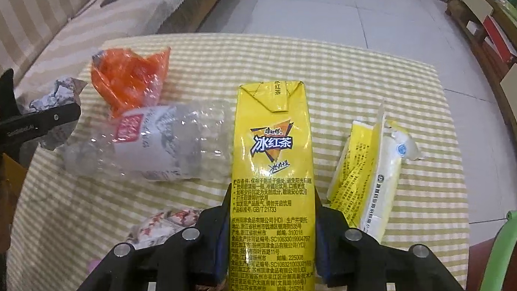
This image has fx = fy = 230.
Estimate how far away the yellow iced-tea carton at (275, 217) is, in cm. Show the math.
True size ~ 3.5 cm
Opposite edges: (229, 217), (315, 217)
Size in pixels = 315 - 229 = 86 px
Depth = focal length * true size / size in pixels = 230 * 3.5 / 86 = 9.4 cm
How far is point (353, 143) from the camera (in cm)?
16.5
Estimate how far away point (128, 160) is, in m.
0.142
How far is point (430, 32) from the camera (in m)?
1.048
